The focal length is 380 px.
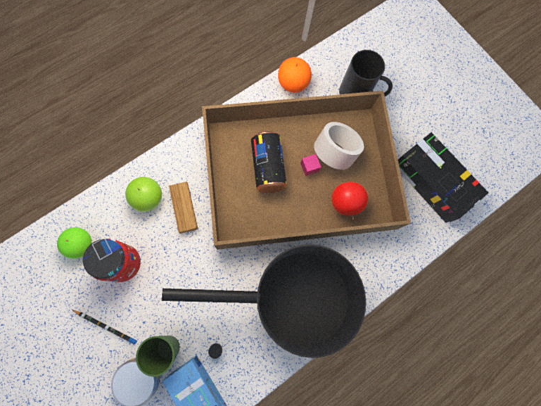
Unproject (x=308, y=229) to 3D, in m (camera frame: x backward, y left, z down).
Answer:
(-0.836, -0.083, 0.057)

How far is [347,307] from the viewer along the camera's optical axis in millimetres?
800

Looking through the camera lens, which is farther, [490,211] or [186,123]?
[186,123]

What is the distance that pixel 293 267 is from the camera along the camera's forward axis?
81.4 centimetres

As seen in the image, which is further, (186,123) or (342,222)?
(186,123)

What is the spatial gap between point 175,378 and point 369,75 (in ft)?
2.510

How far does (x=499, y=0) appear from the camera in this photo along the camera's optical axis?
7.010 ft

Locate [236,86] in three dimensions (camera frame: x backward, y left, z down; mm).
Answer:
(-1929, 171, -594)

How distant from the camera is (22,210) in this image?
172.7cm

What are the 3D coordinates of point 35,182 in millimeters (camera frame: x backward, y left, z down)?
(-1760, 1093, -95)

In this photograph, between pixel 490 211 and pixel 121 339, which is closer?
pixel 121 339

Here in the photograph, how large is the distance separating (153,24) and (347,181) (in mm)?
1633

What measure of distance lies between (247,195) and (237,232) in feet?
0.278

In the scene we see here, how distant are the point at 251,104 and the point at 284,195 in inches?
8.29

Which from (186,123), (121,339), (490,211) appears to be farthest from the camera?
(186,123)

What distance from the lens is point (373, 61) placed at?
0.849 metres

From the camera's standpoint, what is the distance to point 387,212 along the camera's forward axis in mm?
854

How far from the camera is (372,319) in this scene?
1.697m

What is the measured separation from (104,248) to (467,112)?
0.870 m

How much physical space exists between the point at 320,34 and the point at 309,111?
134.3 cm

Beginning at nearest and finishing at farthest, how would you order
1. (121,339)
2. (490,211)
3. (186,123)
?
(121,339) < (490,211) < (186,123)

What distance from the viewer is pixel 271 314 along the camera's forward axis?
789 millimetres

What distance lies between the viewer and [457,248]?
1.793 metres
